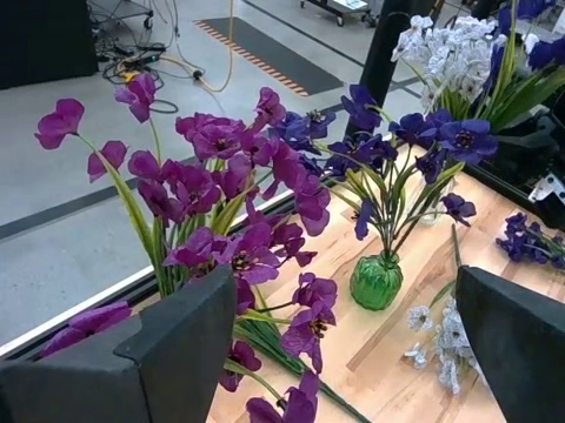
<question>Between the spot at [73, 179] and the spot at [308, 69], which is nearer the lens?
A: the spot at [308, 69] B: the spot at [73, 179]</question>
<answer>B</answer>
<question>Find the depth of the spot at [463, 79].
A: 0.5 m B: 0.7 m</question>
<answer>A</answer>
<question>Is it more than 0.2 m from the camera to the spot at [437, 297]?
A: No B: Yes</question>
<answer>B</answer>
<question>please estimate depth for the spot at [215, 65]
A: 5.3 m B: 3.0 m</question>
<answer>B</answer>
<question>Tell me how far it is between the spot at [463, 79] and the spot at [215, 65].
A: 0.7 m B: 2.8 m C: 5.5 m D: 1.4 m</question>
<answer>B</answer>
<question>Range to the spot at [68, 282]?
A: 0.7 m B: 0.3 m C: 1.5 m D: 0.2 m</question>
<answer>C</answer>
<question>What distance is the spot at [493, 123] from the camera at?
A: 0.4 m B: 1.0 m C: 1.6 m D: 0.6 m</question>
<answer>A</answer>
